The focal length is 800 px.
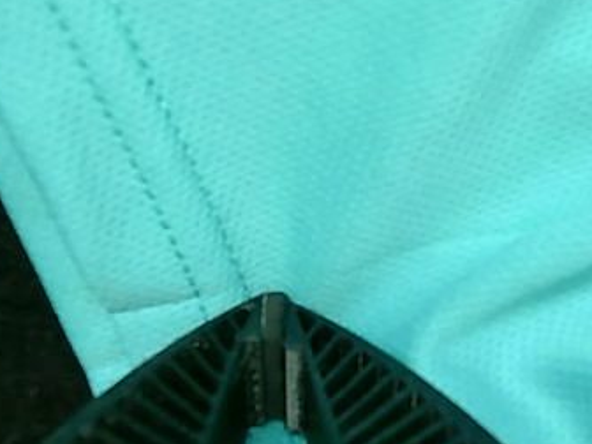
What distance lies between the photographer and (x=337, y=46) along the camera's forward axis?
118 mm

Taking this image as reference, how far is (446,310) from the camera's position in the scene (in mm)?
122

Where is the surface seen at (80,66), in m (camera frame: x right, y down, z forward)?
(-0.030, -0.022, 0.115)

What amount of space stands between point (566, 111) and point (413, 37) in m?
0.026

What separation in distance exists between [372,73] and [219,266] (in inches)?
1.44

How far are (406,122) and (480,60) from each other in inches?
0.56

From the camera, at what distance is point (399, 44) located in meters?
0.117

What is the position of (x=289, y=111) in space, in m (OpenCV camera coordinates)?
(-0.001, -0.016, 0.119)

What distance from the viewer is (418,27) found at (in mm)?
117

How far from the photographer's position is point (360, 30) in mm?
118

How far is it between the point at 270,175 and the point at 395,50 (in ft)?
0.086

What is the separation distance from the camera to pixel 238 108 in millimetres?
119

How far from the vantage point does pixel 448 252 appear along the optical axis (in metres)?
0.123

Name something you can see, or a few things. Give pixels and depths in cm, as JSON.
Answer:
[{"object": "teal shirt", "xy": [510, 78], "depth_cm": 11.7}]

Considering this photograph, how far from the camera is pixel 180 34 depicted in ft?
0.381
